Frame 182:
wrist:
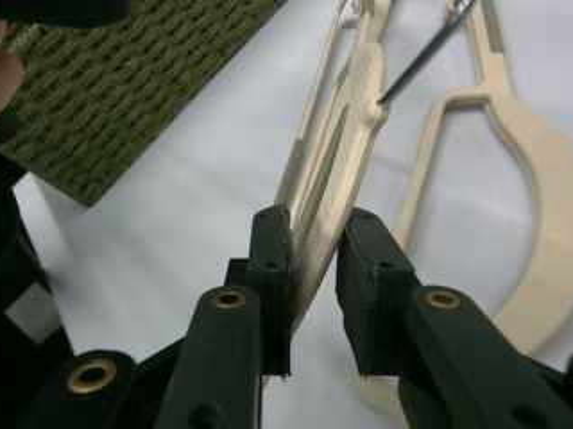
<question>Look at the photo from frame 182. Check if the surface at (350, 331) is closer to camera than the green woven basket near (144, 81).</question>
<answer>Yes</answer>
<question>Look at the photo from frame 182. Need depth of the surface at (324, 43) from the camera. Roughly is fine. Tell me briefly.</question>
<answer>Its depth is about 30 cm.</answer>
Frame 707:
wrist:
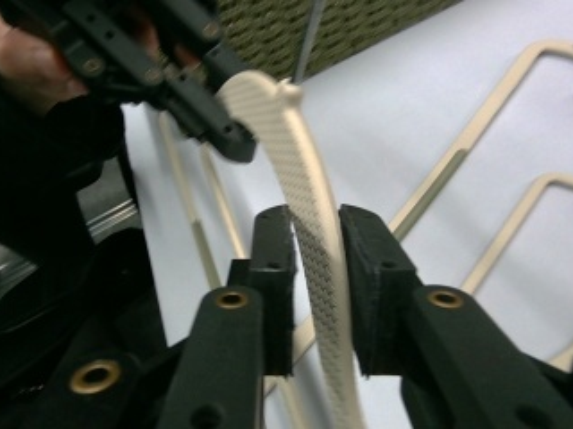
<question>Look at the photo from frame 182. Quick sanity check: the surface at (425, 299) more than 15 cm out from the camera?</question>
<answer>No</answer>
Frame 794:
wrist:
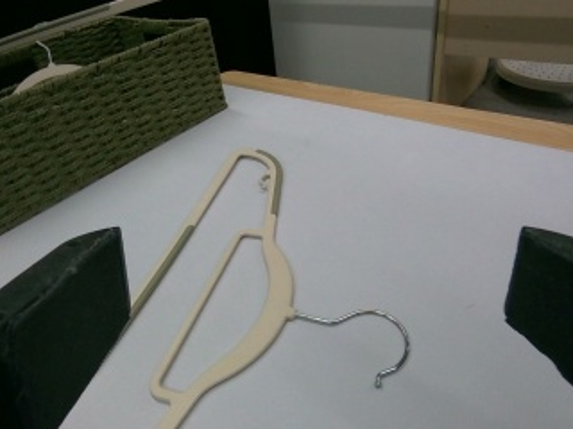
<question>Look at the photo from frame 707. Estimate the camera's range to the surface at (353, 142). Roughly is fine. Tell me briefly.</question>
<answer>The depth is 30 cm.</answer>
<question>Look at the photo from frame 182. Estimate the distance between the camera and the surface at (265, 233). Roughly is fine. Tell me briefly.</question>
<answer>Roughly 9 cm from the viewpoint.</answer>
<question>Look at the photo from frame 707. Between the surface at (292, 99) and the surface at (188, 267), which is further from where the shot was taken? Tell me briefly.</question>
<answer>The more distant is the surface at (188, 267).</answer>
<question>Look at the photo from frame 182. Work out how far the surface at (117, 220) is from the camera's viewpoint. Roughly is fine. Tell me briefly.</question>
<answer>Its depth is about 30 cm.</answer>
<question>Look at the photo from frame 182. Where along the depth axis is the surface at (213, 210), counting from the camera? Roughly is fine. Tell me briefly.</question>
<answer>It's roughly 25 cm from the lens.</answer>
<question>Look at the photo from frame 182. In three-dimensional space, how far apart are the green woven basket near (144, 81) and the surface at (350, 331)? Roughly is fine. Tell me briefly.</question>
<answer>Around 30 cm, point to point.</answer>
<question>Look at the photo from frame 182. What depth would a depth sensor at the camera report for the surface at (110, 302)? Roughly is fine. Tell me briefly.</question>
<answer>Close to 25 cm.</answer>
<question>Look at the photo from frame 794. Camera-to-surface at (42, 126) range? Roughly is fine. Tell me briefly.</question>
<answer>I'd estimate 39 cm.</answer>
